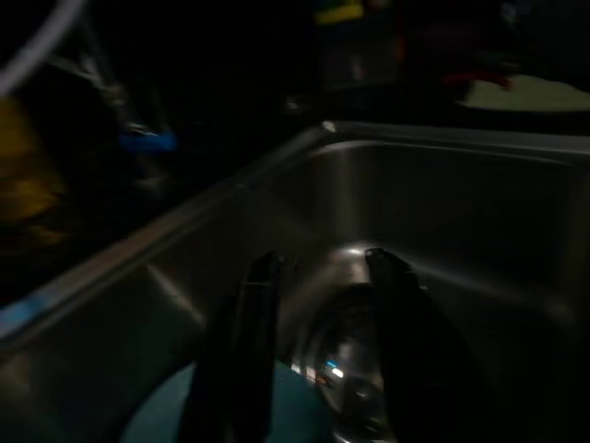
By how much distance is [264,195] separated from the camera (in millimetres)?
450

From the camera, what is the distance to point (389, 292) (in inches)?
3.38

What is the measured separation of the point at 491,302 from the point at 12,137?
0.53 m

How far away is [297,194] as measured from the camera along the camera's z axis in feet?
1.59

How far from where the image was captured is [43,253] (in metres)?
0.35

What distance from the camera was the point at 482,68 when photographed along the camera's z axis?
52.5cm

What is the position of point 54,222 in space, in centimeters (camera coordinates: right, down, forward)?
(-23.8, 0.6, 36.3)

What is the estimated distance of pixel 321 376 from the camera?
38.4cm

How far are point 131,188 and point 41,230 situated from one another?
0.10m

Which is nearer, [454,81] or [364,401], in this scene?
[364,401]

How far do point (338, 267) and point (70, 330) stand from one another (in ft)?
1.10

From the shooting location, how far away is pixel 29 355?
0.29 meters

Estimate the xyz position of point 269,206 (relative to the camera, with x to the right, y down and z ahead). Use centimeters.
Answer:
(-3.4, -1.3, 45.8)

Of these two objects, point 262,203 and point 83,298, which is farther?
point 262,203

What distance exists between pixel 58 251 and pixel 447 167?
42.1 centimetres

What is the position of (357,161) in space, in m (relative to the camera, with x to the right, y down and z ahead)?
(0.079, -0.075, 0.498)

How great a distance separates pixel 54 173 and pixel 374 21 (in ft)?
1.60

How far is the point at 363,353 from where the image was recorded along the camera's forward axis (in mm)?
376

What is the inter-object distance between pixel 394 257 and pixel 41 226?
1.222 ft

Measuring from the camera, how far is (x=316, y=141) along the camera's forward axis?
51.2 centimetres
